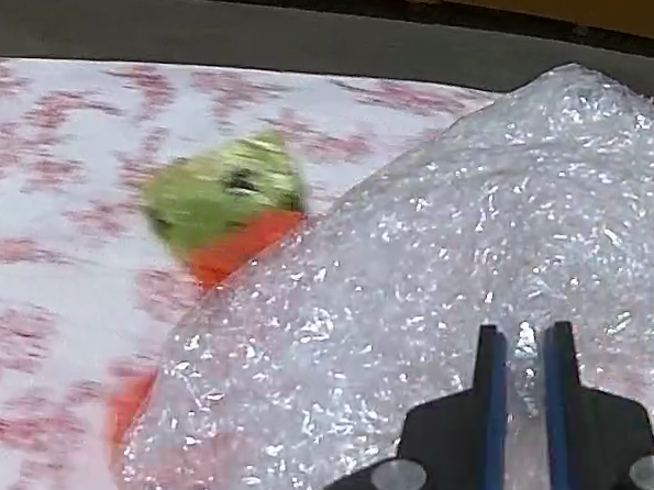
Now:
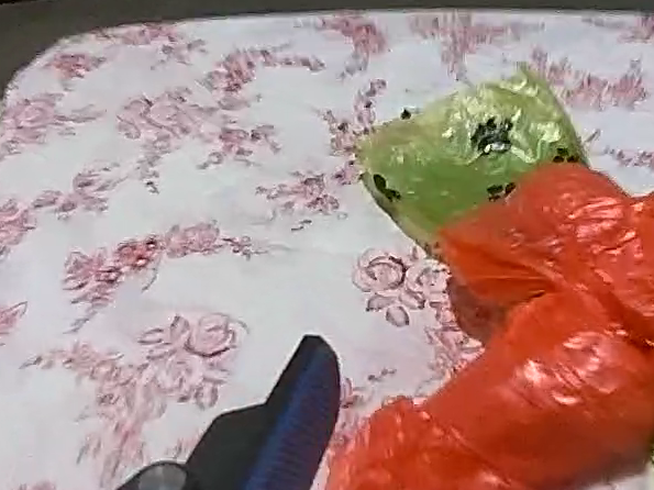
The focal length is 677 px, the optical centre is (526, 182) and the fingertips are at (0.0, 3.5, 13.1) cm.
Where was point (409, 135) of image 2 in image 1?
[179, 178]
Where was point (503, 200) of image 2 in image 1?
[235, 235]
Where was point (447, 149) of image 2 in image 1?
[206, 190]
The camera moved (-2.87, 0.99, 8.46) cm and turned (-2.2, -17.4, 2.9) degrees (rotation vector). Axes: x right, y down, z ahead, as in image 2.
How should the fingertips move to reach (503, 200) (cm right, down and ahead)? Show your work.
Match in image 1: (235, 235)
Lens distortion: too large to triangulate
Depth by eye ≈ 20.3 cm
Right of the camera = (x - centre x) · depth / focal length = (503 - 526) · 20.3 / 677 = -0.7 cm
Down from the camera = (y - centre y) · depth / focal length = (200 - 182) · 20.3 / 677 = 0.5 cm
From the fingertips = (right, down, depth) - fingertips = (-0.7, 0.5, 20.3) - (0.0, 3.5, 13.1) = (-0.7, -3.0, 7.2) cm
Would closing now pinch that exact spot? no
